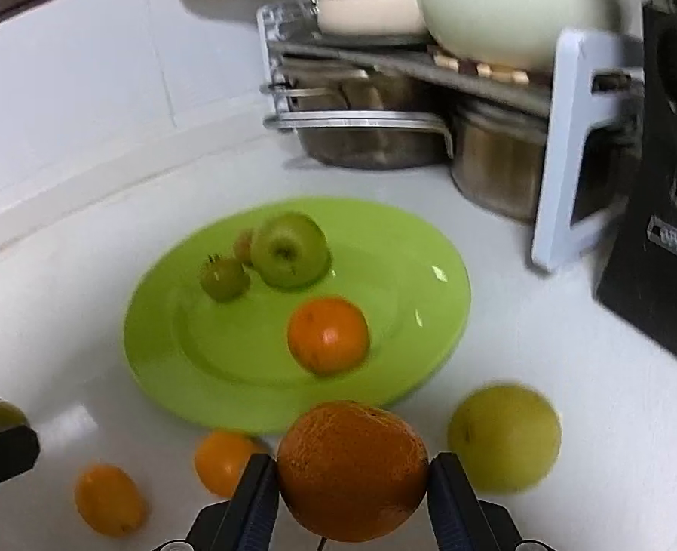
(1) What's the range from the camera to the spot at (339, 493)?
Solution: 10.0 cm
(2) Range to the spot at (257, 401)?
Solution: 22.7 cm
(3) What is the depth value of the spot at (309, 266)?
Solution: 29.4 cm
(4) depth of the spot at (89, 149)
Solution: 47.6 cm
